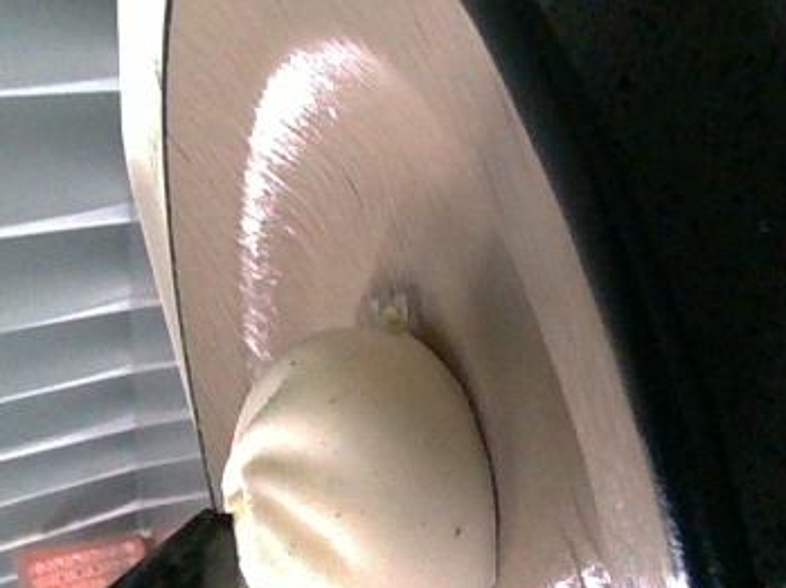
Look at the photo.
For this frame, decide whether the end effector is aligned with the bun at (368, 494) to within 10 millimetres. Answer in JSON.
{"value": false}
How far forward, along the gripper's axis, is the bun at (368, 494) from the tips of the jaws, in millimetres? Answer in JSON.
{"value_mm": 25}
